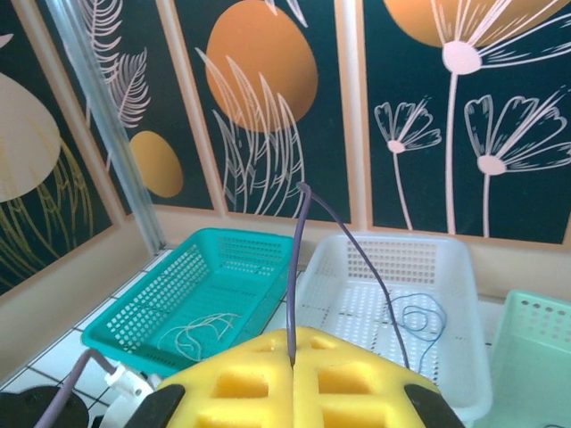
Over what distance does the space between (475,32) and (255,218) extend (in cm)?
54.3

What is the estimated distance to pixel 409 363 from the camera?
536 millimetres

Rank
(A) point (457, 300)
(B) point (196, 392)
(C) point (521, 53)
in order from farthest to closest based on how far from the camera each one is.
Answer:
(A) point (457, 300) > (C) point (521, 53) > (B) point (196, 392)

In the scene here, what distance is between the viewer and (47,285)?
30.43 inches

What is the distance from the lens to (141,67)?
750 millimetres

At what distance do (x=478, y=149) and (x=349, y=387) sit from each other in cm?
57.4

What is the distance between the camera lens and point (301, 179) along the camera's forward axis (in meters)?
0.72

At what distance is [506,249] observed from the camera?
605mm

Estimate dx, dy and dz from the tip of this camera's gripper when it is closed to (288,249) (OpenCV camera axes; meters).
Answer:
(0.005, 0.030, 0.628)

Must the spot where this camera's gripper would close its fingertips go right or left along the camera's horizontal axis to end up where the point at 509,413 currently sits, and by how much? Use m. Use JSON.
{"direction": "right", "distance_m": 0.292}

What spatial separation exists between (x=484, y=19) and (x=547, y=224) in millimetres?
328

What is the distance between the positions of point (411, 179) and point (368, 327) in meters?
0.27

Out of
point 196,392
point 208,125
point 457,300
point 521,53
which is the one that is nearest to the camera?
point 196,392

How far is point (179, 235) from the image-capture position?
0.99 meters

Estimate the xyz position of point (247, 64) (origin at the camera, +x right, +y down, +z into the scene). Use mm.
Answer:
(-69, -281, 643)

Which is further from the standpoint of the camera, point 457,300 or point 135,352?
point 135,352

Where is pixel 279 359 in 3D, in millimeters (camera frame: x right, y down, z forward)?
(-1, 29, 72)

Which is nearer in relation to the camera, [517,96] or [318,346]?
[318,346]

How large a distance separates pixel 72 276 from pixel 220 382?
0.90 meters

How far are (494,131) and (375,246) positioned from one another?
0.28 meters

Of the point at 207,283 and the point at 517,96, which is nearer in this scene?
the point at 517,96

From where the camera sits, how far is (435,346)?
0.56 meters

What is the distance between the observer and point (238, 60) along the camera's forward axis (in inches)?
25.46

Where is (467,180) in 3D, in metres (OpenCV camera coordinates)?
(0.300, -0.061, 0.578)

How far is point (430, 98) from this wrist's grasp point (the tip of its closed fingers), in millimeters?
545

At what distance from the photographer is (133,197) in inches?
36.98

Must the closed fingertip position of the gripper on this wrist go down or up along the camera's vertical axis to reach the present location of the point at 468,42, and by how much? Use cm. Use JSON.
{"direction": "up", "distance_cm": 27.8}
